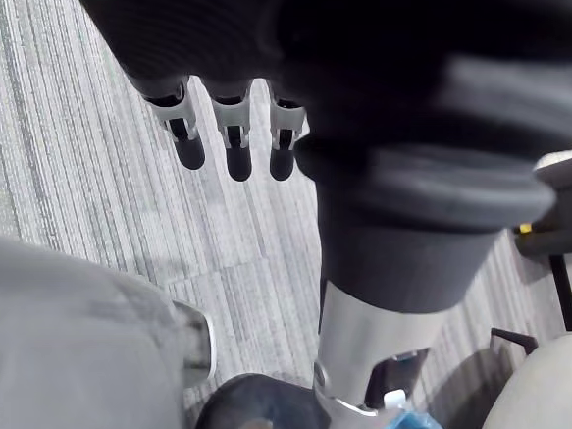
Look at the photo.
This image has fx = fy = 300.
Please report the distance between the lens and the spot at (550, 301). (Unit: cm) ~116.9 cm
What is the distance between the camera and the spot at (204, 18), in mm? ~67 mm
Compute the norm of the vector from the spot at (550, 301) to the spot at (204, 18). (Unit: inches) ~63.2 in
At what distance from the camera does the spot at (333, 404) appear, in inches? ~3.4 in
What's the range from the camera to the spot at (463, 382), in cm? ~77.0 cm
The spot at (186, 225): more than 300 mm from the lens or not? Yes
